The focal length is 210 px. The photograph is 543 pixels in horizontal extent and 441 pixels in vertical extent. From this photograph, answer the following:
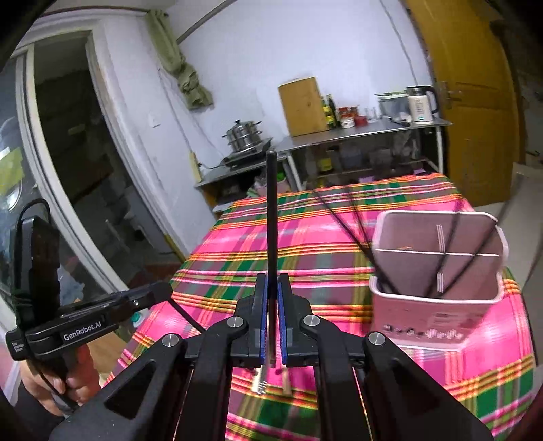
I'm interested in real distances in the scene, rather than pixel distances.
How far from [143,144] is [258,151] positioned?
0.77 metres

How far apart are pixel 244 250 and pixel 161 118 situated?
4.251ft

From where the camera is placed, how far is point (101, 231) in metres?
2.30

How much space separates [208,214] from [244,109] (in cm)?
92.9

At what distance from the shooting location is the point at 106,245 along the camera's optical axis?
235.4cm

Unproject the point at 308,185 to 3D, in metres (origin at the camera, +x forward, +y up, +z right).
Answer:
(1.587, 0.330, 0.301)

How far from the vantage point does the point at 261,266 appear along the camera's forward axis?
0.43 metres

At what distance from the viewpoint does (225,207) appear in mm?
1613

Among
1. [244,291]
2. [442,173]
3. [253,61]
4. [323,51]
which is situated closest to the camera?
[244,291]

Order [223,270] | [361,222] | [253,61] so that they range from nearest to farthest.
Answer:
[361,222], [223,270], [253,61]

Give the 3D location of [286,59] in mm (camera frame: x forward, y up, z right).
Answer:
(1212, 1285, 127)

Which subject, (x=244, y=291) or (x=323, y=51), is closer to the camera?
(x=244, y=291)

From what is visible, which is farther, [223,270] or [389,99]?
[389,99]

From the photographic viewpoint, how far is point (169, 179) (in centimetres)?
128.9

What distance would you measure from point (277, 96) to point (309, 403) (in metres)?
1.75

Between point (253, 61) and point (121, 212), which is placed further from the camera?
point (121, 212)

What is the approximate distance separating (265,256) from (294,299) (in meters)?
0.36

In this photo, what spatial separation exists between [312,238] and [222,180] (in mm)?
1323

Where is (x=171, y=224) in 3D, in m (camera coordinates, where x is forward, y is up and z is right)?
(1.352, 0.024, -0.682)

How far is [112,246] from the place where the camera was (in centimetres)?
244.7

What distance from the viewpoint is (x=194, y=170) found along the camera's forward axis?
1464mm

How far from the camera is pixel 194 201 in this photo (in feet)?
4.90

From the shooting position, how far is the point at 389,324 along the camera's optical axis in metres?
0.19
